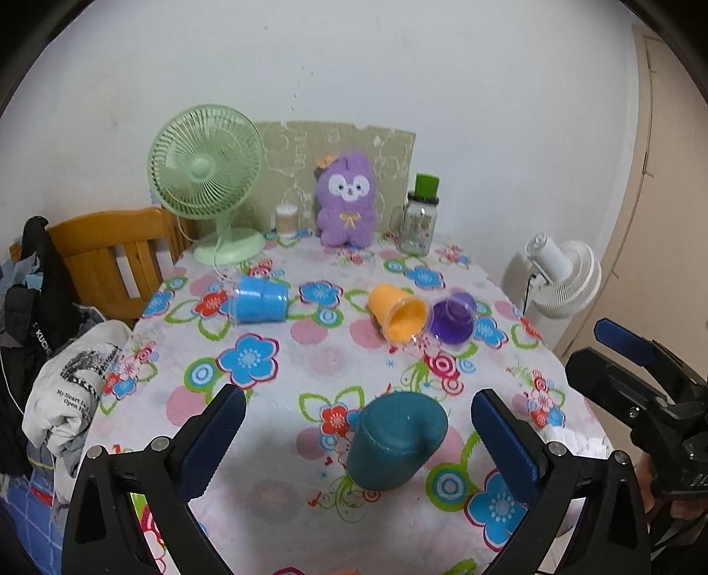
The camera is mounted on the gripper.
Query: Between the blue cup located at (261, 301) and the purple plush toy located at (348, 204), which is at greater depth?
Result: Probably the purple plush toy.
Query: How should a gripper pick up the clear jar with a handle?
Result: Gently, keeping it upright
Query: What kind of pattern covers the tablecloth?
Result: Colorful flowers and circles
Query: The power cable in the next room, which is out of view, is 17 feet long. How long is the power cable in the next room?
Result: The power cable in the next room is 17 feet long.
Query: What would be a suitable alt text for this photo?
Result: A robot gripper reaches over a table holding cups, a plush toy, a jar and a fan.
